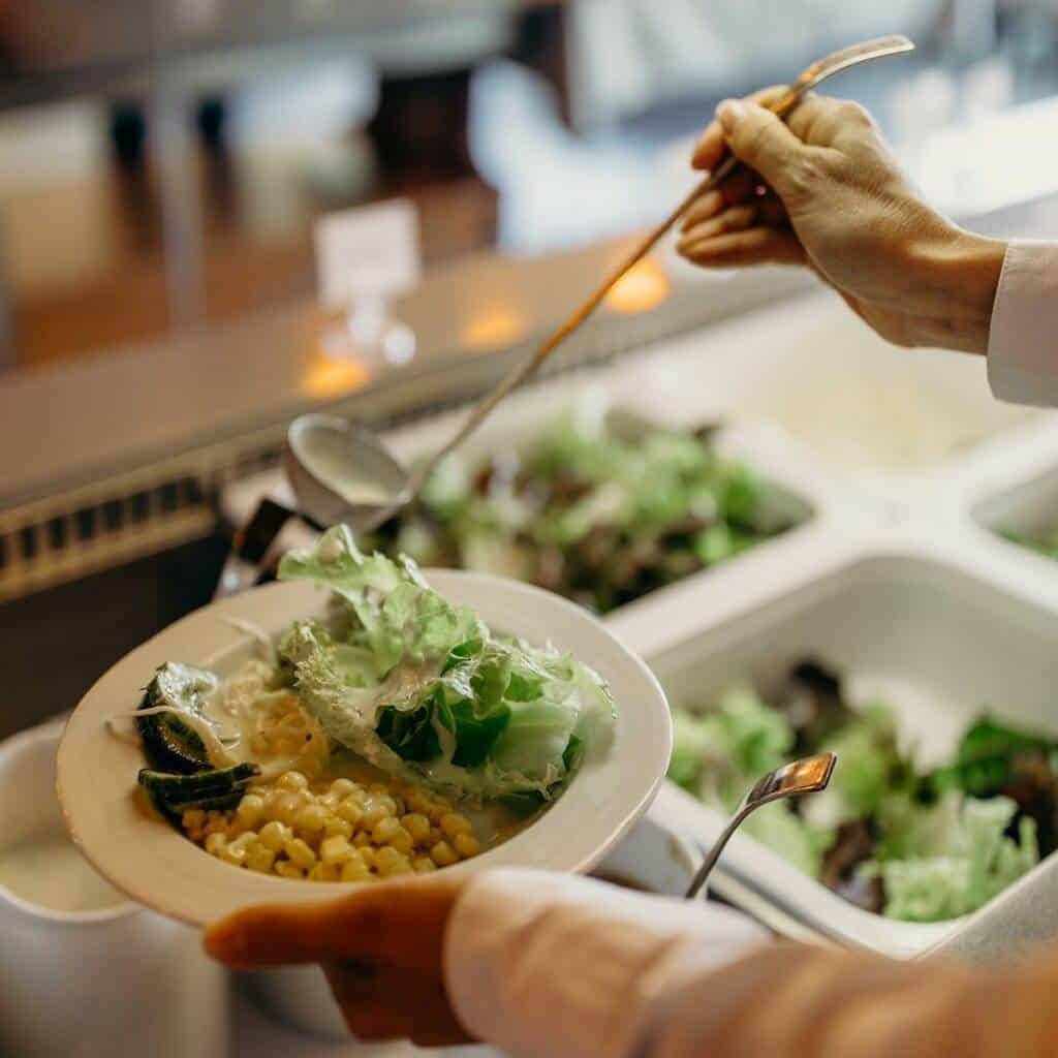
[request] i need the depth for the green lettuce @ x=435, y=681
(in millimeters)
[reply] I'd say 773 mm.
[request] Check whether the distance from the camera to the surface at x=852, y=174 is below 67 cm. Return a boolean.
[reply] False
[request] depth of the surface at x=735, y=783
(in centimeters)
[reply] Approximately 108.8 cm.
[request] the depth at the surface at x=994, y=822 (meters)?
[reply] I'd say 0.987 m.
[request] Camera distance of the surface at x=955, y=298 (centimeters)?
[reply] It's roughly 92.9 cm from the lens.
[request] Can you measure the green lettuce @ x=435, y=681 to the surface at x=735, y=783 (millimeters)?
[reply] That's roughly 354 mm.
